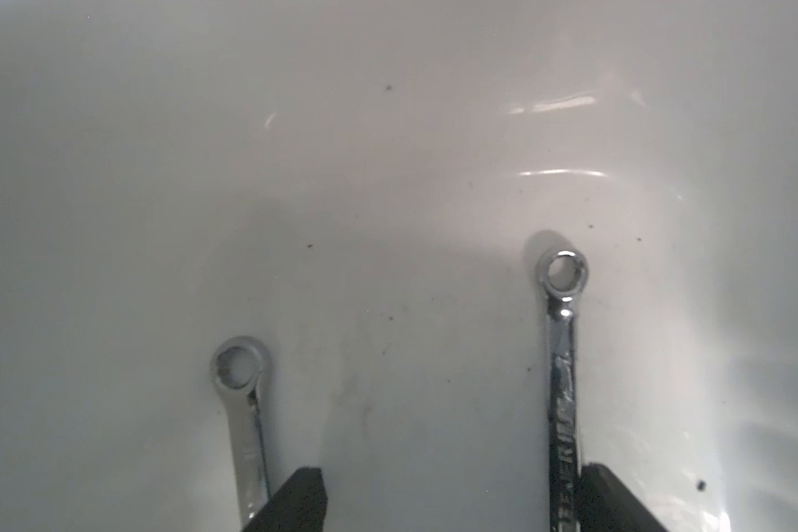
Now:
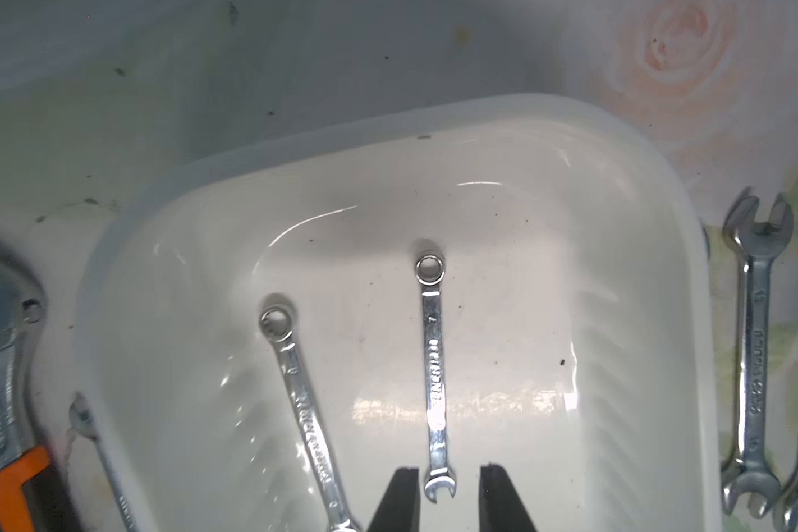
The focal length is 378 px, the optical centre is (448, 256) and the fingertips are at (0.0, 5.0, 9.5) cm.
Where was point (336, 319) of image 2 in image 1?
[332, 373]
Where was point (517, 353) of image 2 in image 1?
[624, 459]
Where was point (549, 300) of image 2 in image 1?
[679, 370]
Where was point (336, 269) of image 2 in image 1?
[339, 292]
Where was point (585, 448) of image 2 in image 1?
out of view
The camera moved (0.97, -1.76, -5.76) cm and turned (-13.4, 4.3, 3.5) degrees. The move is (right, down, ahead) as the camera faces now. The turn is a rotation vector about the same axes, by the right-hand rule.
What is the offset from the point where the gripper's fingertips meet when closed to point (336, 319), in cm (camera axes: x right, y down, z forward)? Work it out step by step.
In image 1: (332, 373)
Lens distortion: small
With the camera's turn undone = (332, 373) rotated by (13.4, -4.3, -3.5) degrees = (311, 290)
Parallax in y = 290 − 319 = -29 px
Pixels from centre = 290 − 256 = 34 px
Depth = (focal length × move down − pixels from centre × move ahead) / parallax = (378 × (-1.76) − 34 × (-5.76)) / (-29) = (-665.28 − (-195.84)) / (-29) = -469.44 / (-29) = 16.2 cm
Right of the camera ≈ -4.8 cm
Down from the camera ≈ 2.5 cm
From the fingertips = (right, down, depth) − fingertips = (-4.8, 2.5, 16.2) − (0.0, 5.0, 9.5) = (-4.8, -2.5, 6.7) cm
Is that point where the fingertips would close? no
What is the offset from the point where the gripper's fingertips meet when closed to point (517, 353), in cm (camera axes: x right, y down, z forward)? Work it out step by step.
In image 1: (624, 459)
Lens distortion: small
With the camera's turn undone = (624, 459) rotated by (13.4, -4.3, -3.5) degrees = (585, 343)
Parallax in x = 585 − 517 = 68 px
Pixels from centre = 585 − 448 = 137 px
Depth = (focal length × move right − pixels from centre × move ahead) / parallax = (378 × 0.97 − 137 × (-5.76)) / 68 = (366.66 − (-789.12)) / 68 = 1155.78 / 68 = 17.0 cm
Right of the camera ≈ 3.1 cm
Down from the camera ≈ 4.1 cm
From the fingertips = (right, down, depth) − fingertips = (3.1, 4.1, 17.0) − (0.0, 5.0, 9.5) = (3.1, -0.9, 7.5) cm
Is that point where the fingertips would close? no
